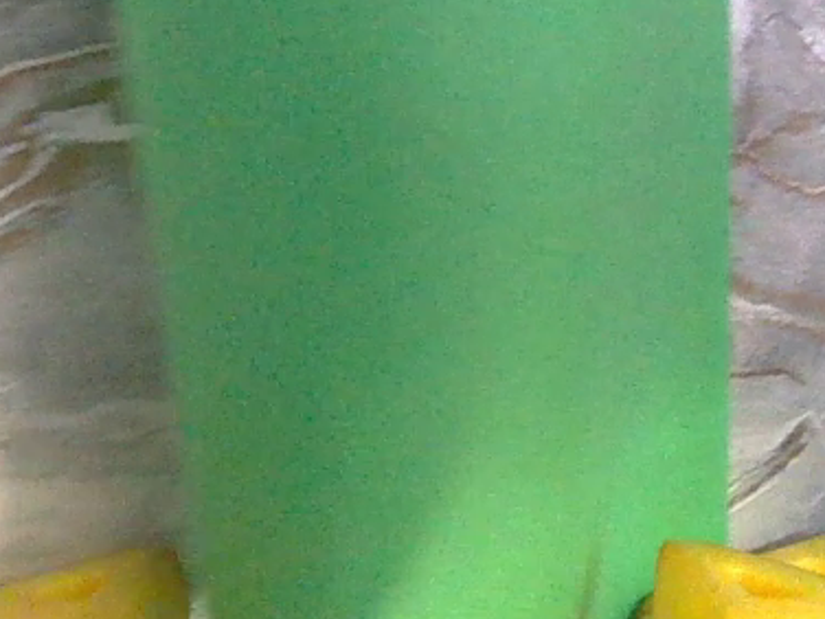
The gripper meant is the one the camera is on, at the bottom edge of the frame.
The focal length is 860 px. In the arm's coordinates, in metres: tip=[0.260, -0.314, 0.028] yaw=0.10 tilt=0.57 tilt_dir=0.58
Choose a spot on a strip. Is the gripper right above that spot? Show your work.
Strip: pixel (422, 183)
Going straight down, the gripper lands at: (370, 550)
Gap right in the picture ≈ 0.006 m
Gap up in the picture ≈ 0.043 m
Picture right, in the arm's axes = (cos(yaw), sin(yaw)) = (cos(0.10), sin(0.10)) = (0.995, 0.100)
Picture up, in the arm's axes = (-sin(yaw), cos(yaw)) = (-0.100, 0.995)
Move = gap right × picture right + gap up × picture up = 0.006 × (0.995, 0.100) + 0.043 × (-0.100, 0.995) = (0.002, 0.043) m
Target = tip + move = (0.260, -0.314) + (0.002, 0.043) = (0.262, -0.271) m
Distance to move = √(0.002² + 0.043²) = 0.043 m
Lined up (within 0.02 m)? 0.043 ≥ 0.02, so no
